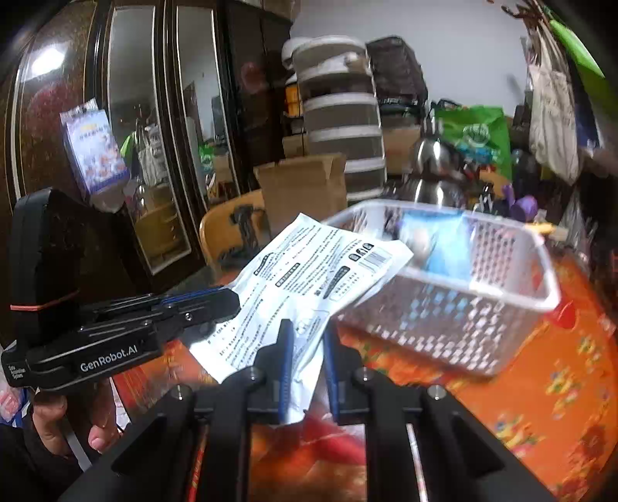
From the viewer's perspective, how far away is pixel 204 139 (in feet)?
7.106

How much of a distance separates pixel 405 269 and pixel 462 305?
63 millimetres

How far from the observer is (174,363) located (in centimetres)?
29.8

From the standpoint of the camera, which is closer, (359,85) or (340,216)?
(340,216)

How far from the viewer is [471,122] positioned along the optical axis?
2.430ft

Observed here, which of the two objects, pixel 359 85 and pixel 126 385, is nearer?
pixel 126 385

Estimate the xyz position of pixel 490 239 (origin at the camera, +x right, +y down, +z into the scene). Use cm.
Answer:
(28.8, -3.9, 28.6)

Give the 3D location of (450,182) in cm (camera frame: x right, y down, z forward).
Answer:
(31.4, -17.9, 42.1)

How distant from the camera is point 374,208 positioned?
408 mm

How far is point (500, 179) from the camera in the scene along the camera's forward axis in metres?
0.741

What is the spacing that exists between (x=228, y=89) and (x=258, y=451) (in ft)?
4.028

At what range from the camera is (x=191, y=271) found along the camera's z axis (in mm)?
922

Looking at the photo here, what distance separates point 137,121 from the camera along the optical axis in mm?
1505

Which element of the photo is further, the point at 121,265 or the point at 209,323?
the point at 121,265

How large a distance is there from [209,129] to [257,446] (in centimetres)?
272.4

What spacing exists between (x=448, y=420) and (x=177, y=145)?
3.385 feet

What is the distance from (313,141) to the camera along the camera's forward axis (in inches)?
25.68
